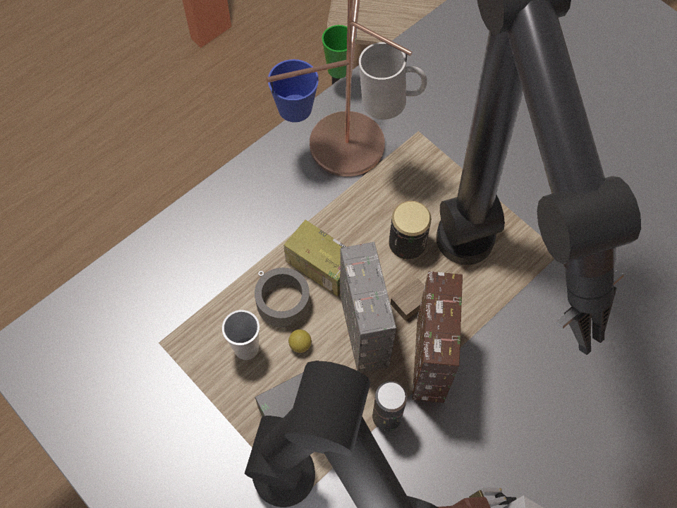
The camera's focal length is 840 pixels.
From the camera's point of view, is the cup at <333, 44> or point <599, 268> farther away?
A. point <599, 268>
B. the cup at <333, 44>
B
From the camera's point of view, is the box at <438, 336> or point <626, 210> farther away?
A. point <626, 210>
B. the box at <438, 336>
B
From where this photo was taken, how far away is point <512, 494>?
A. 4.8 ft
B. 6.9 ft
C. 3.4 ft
A
